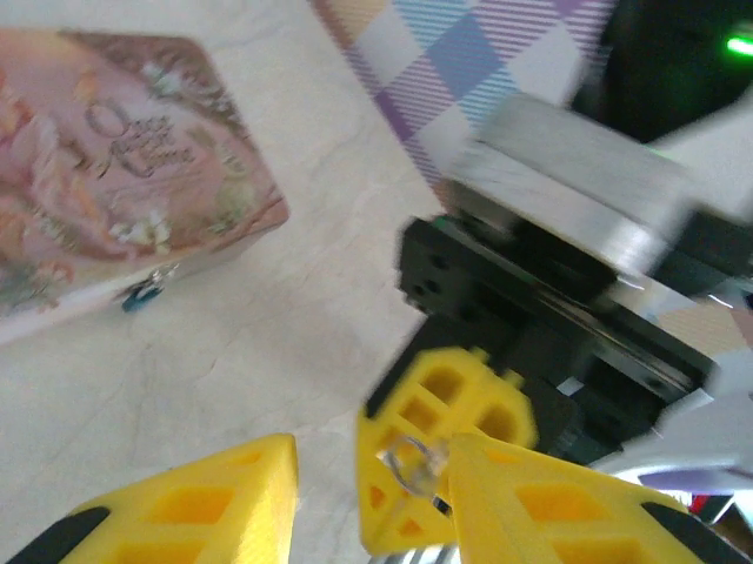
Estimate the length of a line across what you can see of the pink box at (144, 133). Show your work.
Physical size ≈ 20.7 cm
Endpoints: (144, 34), (144, 299)
Apparent size = 299 - 34 = 265 px
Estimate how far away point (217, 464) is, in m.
0.08
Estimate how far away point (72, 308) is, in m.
0.32
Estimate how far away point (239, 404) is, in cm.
40.0
